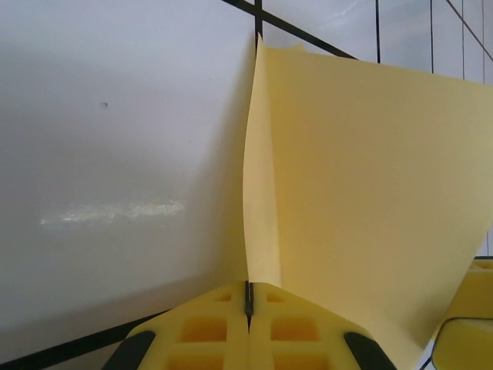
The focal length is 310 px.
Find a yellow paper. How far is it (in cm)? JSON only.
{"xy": [380, 196], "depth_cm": 11.0}
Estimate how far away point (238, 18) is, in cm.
10.5
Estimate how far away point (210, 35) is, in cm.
9.7
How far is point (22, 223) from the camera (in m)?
0.064
